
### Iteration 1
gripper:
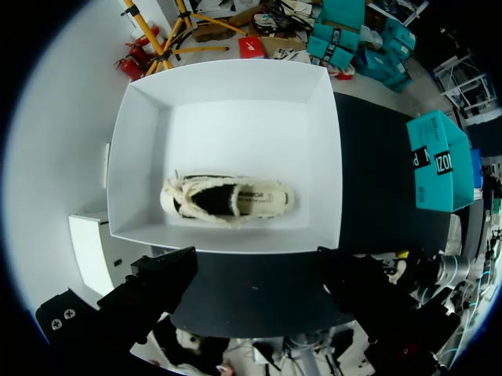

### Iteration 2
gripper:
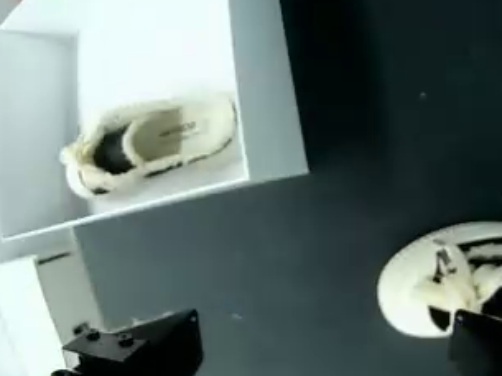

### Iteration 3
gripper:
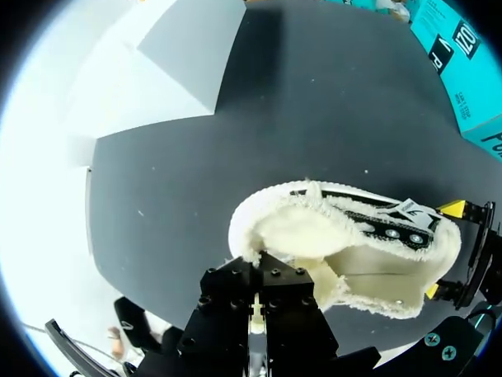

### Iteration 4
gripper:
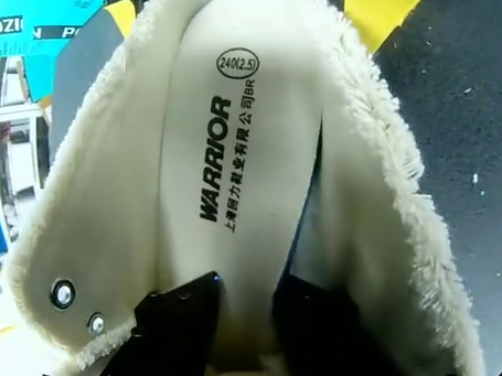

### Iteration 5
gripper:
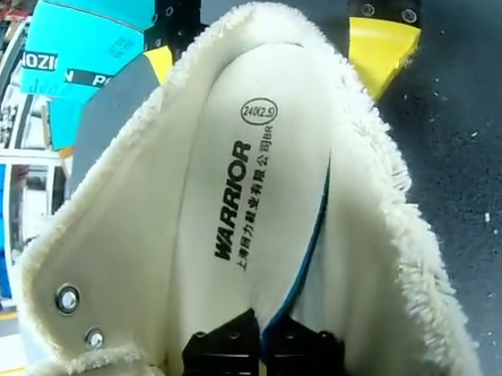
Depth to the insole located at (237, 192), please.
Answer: 9.5 cm
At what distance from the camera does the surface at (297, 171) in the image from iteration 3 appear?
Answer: 18.2 cm
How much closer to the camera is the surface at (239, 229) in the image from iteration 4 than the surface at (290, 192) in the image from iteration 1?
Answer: 21.5 cm
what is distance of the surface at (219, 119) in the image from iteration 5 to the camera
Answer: 10.1 cm
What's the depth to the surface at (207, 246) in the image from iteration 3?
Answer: 20.6 cm
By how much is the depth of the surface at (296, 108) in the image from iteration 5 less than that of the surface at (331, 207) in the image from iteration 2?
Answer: 25.1 cm
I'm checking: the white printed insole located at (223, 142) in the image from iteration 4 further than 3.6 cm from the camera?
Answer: yes
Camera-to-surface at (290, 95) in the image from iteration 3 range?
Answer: 18.9 cm
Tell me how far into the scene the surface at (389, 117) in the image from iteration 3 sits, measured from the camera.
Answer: 15.3 cm
